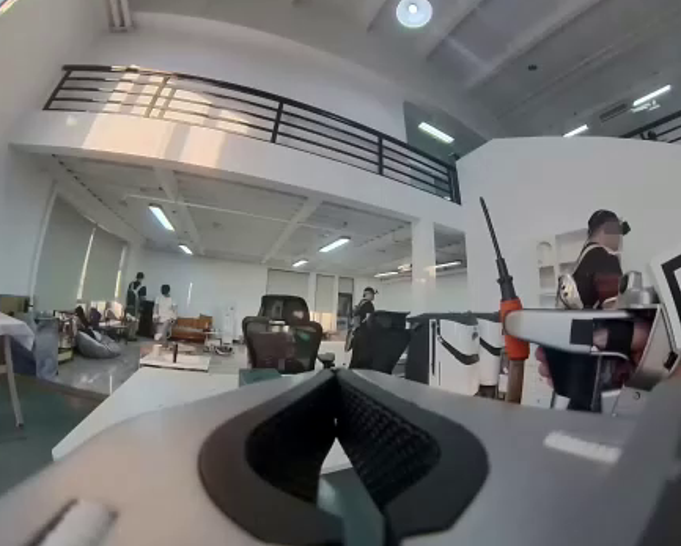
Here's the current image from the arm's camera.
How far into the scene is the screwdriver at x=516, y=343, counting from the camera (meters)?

0.178 meters

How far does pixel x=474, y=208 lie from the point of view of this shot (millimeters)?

3543 millimeters

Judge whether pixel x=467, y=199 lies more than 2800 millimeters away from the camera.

yes

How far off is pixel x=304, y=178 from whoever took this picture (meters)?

2.513 meters

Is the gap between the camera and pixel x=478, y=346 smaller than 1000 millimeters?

no

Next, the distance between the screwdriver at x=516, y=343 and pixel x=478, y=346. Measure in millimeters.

2695 millimeters

